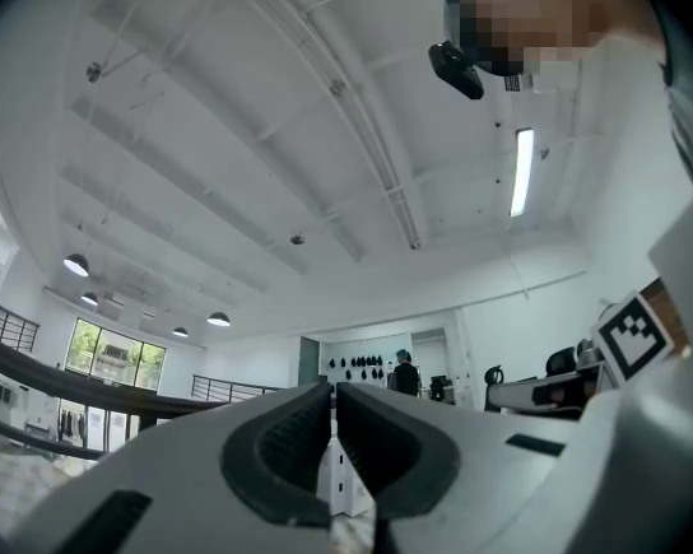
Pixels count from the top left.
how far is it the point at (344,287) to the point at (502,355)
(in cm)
320.3 centimetres
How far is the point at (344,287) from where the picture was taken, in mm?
4084 millimetres
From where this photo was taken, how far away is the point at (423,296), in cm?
333.6 centimetres
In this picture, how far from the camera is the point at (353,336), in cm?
518.1 centimetres
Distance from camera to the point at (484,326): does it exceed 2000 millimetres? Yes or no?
yes
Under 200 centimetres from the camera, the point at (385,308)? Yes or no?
no
